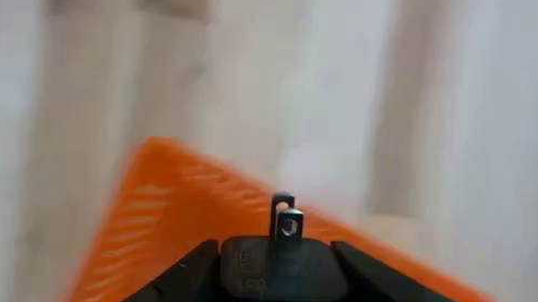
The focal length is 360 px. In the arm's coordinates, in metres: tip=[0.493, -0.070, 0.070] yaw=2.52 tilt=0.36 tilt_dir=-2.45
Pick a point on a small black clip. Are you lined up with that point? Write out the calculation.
Small black clip: at (282, 275)
Going straight down, the gripper lands at: (276, 255)
Gap right in the image ≈ -0.004 m
Gap up in the image ≈ 0.001 m
Image right, in the arm's axes = (cos(yaw), sin(yaw)) = (cos(2.52), sin(2.52)) = (-0.813, 0.582)
Image up, in the arm's axes = (-sin(yaw), cos(yaw)) = (-0.582, -0.813)
Move = gap right × image right + gap up × image up = -0.004 × (-0.813, 0.582) + 0.001 × (-0.582, -0.813) = (0.003, -0.003) m
Goal = tip + move = (0.493, -0.070) + (0.003, -0.003) = (0.496, -0.073) m
Distance to move = √(0.003² + (-0.003)²) = 0.004 m
Lined up (within 0.02 m)? 0.004 < 0.02, so yes
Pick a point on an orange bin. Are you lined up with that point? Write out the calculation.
Orange bin: at (154, 231)
Going straight down, the gripper lands at: (276, 255)
Gap right in the image ≈ -0.049 m
Gap up in the image ≈ -0.001 m
Image right, in the arm's axes = (cos(yaw), sin(yaw)) = (cos(2.52), sin(2.52)) = (-0.813, 0.582)
Image up, in the arm's axes = (-sin(yaw), cos(yaw)) = (-0.582, -0.813)
Move = gap right × image right + gap up × image up = -0.049 × (-0.813, 0.582) + (-0.001) × (-0.582, -0.813) = (0.040, -0.028) m
Goal = tip + move = (0.493, -0.070) + (0.040, -0.028) = (0.533, -0.098) m
Distance to move = √(0.040² + (-0.028)²) = 0.049 m
Lined up (within 0.02 m)? 0.049 ≥ 0.02, so no
